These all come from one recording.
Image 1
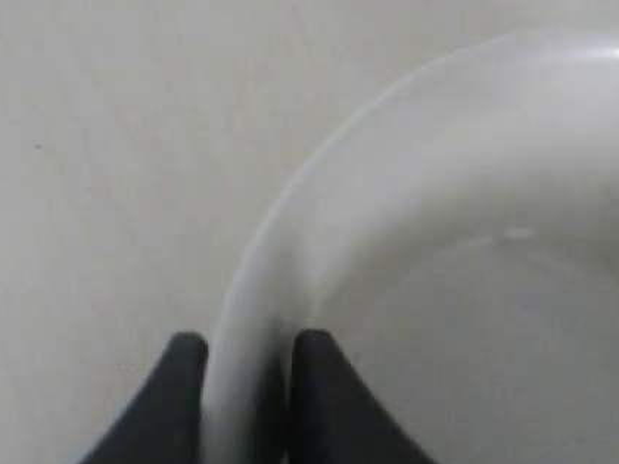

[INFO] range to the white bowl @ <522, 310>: 14.6 cm.
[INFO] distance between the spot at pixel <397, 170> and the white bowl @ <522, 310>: 3.9 cm.
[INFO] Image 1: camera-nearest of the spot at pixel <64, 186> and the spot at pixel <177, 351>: The spot at pixel <177, 351>.
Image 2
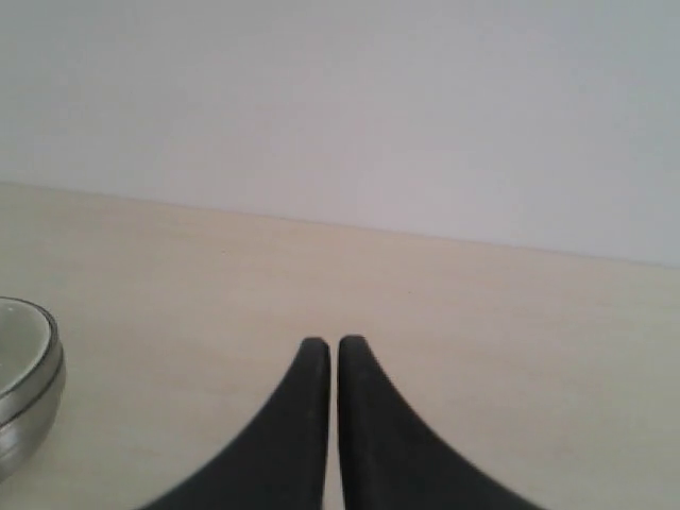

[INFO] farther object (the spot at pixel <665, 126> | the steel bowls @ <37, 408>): The spot at pixel <665, 126>.
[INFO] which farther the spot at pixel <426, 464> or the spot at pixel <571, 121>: The spot at pixel <571, 121>.
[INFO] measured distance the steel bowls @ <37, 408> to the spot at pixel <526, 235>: 55.8 cm.
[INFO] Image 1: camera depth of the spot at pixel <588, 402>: 14.4 cm.
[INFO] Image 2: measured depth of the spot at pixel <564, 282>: 61.3 cm.
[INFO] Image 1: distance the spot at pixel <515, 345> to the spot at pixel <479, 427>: 1.7 cm.
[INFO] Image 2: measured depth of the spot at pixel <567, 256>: 67.6 cm.
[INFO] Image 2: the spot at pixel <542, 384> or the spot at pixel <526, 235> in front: The spot at pixel <542, 384>.
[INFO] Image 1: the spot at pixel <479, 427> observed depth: 14.1 cm.
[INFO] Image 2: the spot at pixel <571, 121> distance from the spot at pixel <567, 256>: 17.8 cm.
